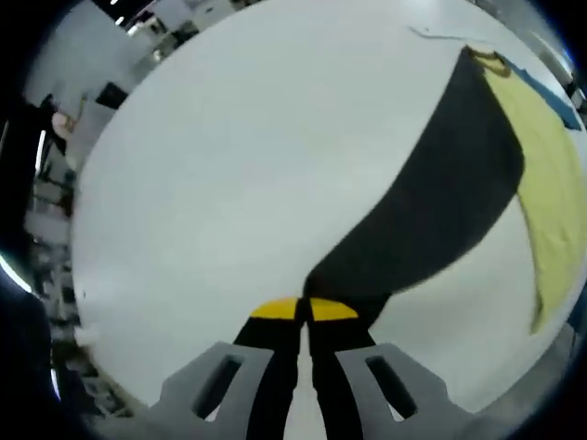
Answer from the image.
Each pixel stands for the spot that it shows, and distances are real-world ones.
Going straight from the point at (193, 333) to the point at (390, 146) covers 12 inches.
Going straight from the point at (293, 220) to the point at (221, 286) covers 4 inches.
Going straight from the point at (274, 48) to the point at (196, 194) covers 11 inches.
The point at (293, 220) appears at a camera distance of 7 inches.
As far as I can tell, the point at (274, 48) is 10 inches from the camera.
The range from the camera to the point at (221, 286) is 7 inches.
